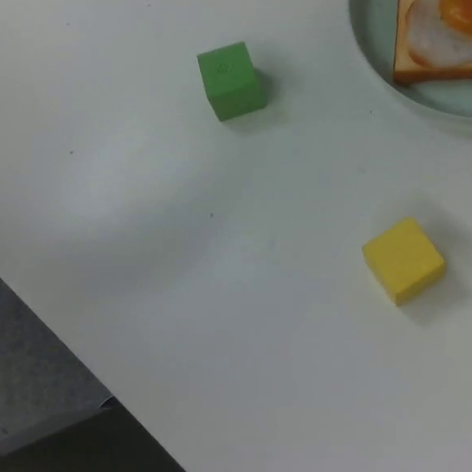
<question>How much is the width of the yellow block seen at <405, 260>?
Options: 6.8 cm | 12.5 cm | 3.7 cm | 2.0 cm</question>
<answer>3.7 cm</answer>
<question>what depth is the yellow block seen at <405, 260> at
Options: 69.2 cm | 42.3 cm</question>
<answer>42.3 cm</answer>
